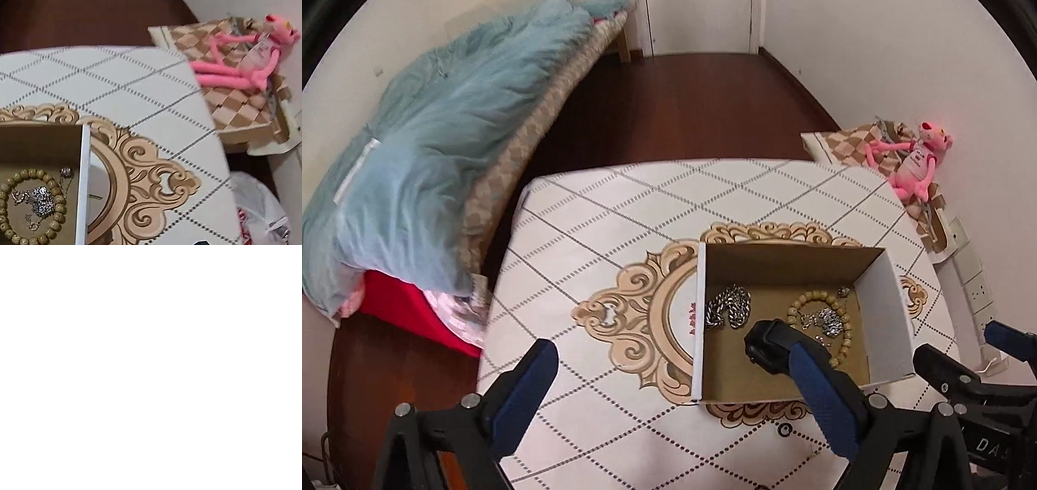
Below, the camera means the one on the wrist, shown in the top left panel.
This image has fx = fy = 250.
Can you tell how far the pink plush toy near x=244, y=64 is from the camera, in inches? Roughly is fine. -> 28 inches
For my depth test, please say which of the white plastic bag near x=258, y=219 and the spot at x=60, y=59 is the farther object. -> The white plastic bag near x=258, y=219
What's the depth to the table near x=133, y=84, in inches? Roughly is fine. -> 13 inches
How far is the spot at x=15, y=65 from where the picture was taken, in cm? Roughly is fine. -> 32 centimeters
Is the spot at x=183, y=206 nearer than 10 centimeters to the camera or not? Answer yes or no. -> No
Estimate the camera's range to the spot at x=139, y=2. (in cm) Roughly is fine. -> 143 centimeters
